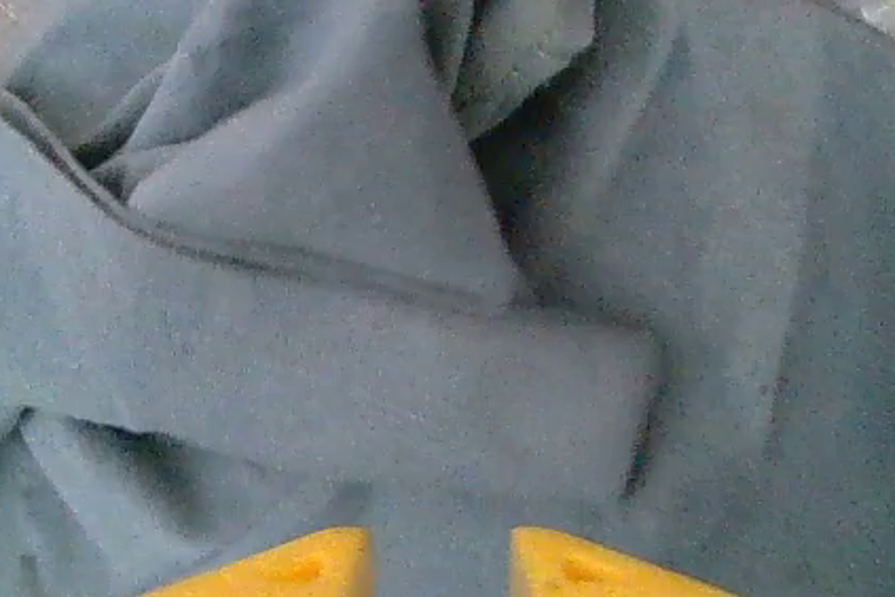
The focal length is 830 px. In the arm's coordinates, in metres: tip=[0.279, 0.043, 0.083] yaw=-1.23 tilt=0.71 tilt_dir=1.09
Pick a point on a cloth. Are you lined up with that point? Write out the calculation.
Cloth: pixel (430, 193)
Where the gripper would land if it went straight down: (601, 479)
Gap right in the picture ≈ -0.019 m
Gap up in the picture ≈ 0.047 m
Picture right, in the arm's axes = (cos(yaw), sin(yaw)) = (cos(-1.23), sin(-1.23)) = (0.334, -0.942)
Picture up, in the arm's axes = (-sin(yaw), cos(yaw)) = (0.942, 0.334)
Move = gap right · picture right + gap up · picture up = -0.019 · (0.334, -0.942) + 0.047 · (0.942, 0.334) = (0.038, 0.034) m
Target = tip + move = (0.279, 0.043) + (0.038, 0.034) = (0.317, 0.077) m
Distance to move = √(0.038² + 0.034²) = 0.051 m
Lined up (within 0.02 m)? 0.051 ≥ 0.02, so no
